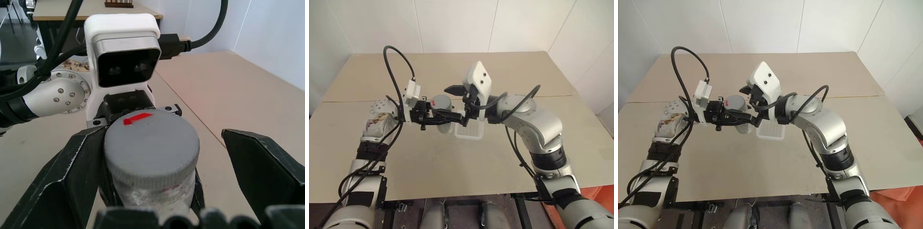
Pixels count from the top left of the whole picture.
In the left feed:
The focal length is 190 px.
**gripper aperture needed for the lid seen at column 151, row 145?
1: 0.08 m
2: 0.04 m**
2

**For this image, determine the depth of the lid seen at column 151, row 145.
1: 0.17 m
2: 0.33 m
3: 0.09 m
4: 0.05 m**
3

